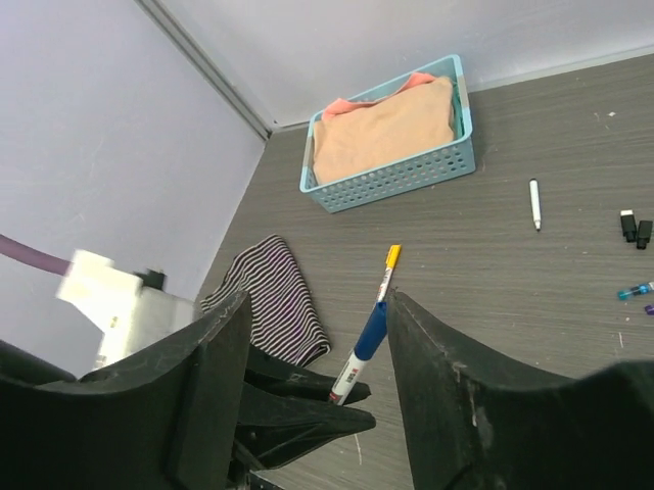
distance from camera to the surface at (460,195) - 623 mm.
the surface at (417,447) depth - 102 mm.
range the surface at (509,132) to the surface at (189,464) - 682 mm.
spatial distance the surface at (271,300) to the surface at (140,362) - 629 mm.
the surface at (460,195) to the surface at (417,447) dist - 571 mm.
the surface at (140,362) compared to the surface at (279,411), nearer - The surface at (140,362).
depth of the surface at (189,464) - 82 mm.
